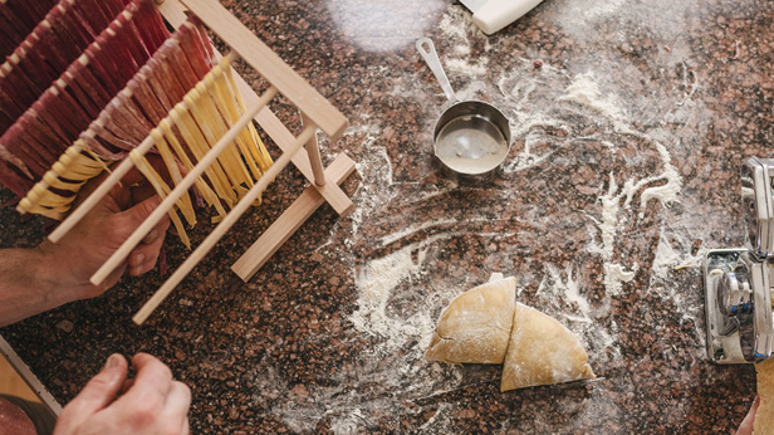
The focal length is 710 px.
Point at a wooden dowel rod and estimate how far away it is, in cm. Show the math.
Location: (224, 224)
Opposite edges: (136, 322), (314, 126)
Size in pixels = √((314 - 136)² + (322 - 126)²) = 265 px
Physical size ≈ 24.0 cm
Distance from the camera = focal length × physical size / size in pixels = 710 × 24.0 / 265 = 64.3 cm
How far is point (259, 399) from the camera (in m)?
0.86
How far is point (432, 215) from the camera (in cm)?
89.8
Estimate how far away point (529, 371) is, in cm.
82.8
